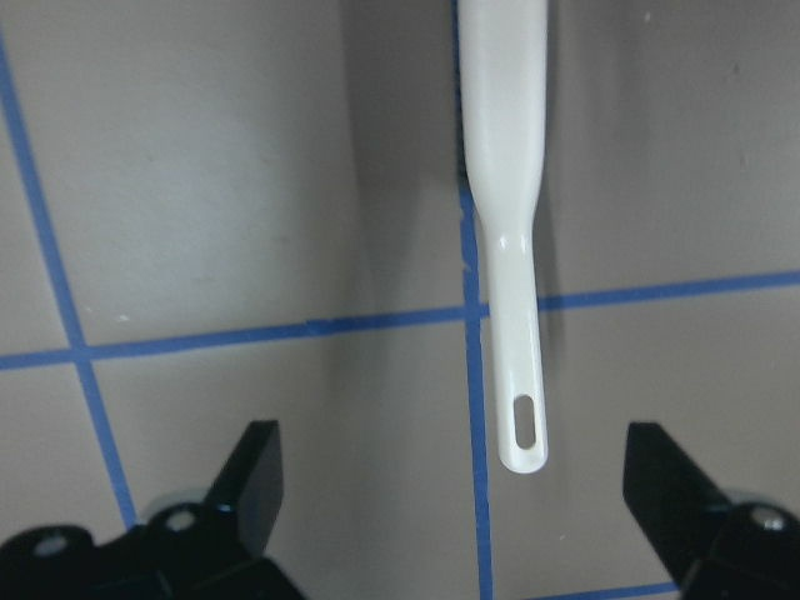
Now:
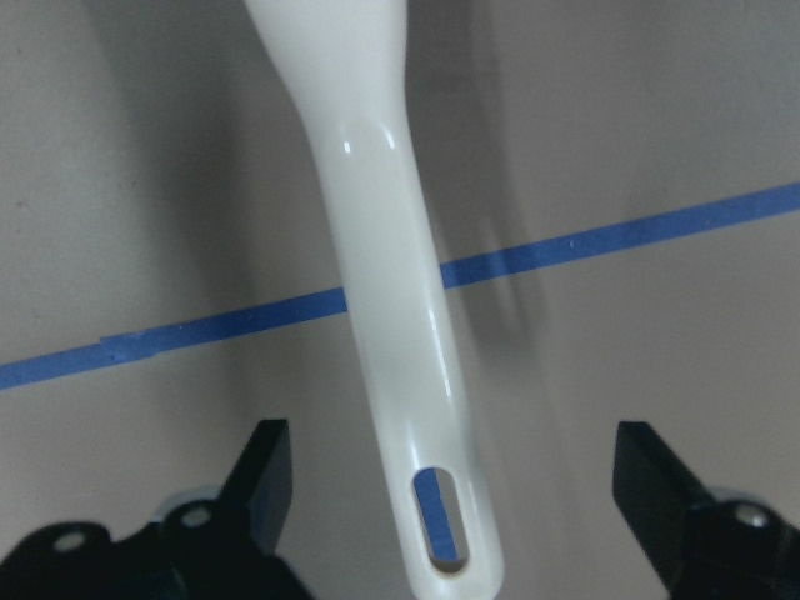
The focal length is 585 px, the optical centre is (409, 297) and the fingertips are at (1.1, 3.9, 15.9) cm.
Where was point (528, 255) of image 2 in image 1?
[560, 301]
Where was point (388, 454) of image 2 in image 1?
[502, 384]
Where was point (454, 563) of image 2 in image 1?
[526, 443]
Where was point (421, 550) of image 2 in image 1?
[512, 434]
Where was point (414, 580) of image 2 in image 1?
[504, 451]
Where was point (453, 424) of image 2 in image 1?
[535, 375]
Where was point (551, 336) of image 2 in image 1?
[567, 351]
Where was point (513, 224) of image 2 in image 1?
[554, 283]
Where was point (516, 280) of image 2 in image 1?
[551, 315]
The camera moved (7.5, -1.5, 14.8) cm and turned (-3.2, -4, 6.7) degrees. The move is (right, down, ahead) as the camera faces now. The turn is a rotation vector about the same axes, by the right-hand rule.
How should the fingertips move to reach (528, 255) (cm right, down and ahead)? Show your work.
In image 1: (560, 301)
Lens distortion: small
Without the rotation = (560, 301) rotated by (3.2, 4, -6.7) degrees = (602, 248)
Disparity in x = 602 - 528 = 74 px
Pixels from centre = 602 - 409 = 193 px
Depth = (focal length × move right - pixels from centre × move ahead) / disparity = (585 × 7.5 - 193 × 14.8) / 74 = (4387.5 - 2856.4) / 74 = 1531.1 / 74 = 20.7 cm
Right of the camera = (x - centre x) × depth / focal length = (528 - 409) × 20.7 / 585 = 4.2 cm
Down from the camera = (y - centre y) × depth / focal length = (255 - 297) × 20.7 / 585 = -1.5 cm
Offset = (right, down, depth) - fingertips = (4.2, -1.5, 20.7) - (1.1, 3.9, 15.9) = (3.1, -5.4, 4.8) cm
If I closed now, would that point be between the fingertips? no
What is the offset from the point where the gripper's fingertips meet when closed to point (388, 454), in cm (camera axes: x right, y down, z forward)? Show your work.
In image 1: (502, 384)
Lens distortion: small
Without the rotation = (502, 384) rotated by (3.2, 4, -6.7) degrees = (551, 338)
Disparity in x = 551 - 388 = 163 px
Pixels from centre = 551 - 409 = 142 px
Depth = (focal length × move right - pixels from centre × move ahead) / disparity = (585 × 7.5 - 142 × 14.8) / 163 = (4387.5 - 2101.6) / 163 = 2285.9 / 163 = 14.0 cm
Right of the camera = (x - centre x) × depth / focal length = (388 - 409) × 14.0 / 585 = -0.5 cm
Down from the camera = (y - centre y) × depth / focal length = (454 - 297) × 14.0 / 585 = 3.8 cm
Offset = (right, down, depth) - fingertips = (-0.5, 3.8, 14.0) - (1.1, 3.9, 15.9) = (-1.6, -0.1, -1.9) cm
If I closed now, would that point be between the fingertips? yes
